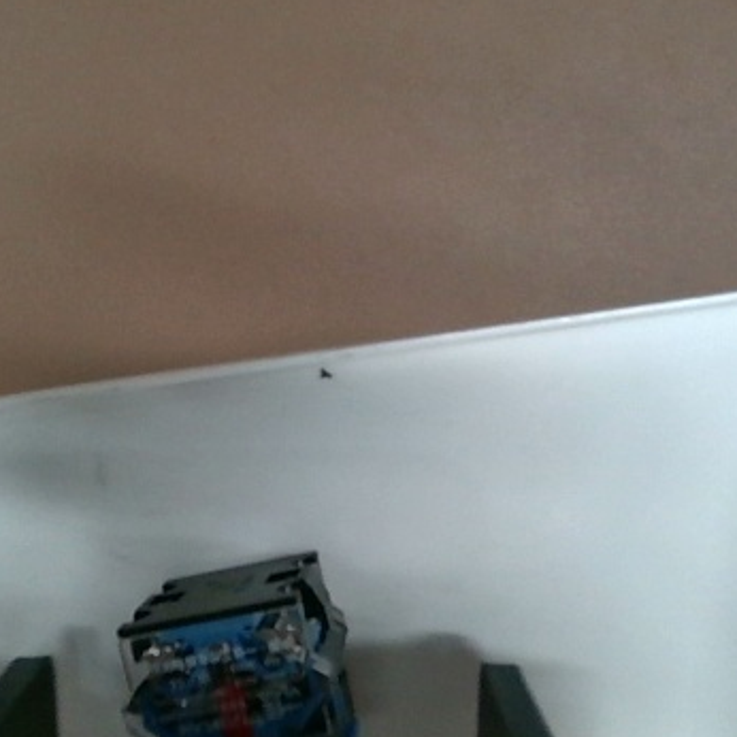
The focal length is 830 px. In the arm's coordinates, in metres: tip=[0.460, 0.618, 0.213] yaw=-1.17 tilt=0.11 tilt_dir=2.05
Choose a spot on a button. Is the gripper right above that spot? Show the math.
Button: at (237, 693)
Going straight down, the gripper lands at: (272, 686)
Gap right in the image ~ -0.003 m
Gap up in the image ~ 0.008 m
Image right, in the arm's axes = (cos(yaw), sin(yaw)) = (cos(-1.17), sin(-1.17)) = (0.390, -0.921)
Image up, in the arm's axes = (-sin(yaw), cos(yaw)) = (0.921, 0.390)
Move = gap right * image right + gap up * image up = -0.003 * (0.390, -0.921) + 0.008 * (0.921, 0.390) = (0.006, 0.006) m
Target = tip + move = (0.460, 0.618) + (0.006, 0.006) = (0.466, 0.624) m
Distance to move = sqrt(0.006**2 + 0.006**2) = 0.008 m
Lined up (within 0.02 m)? 0.008 < 0.02, so yes
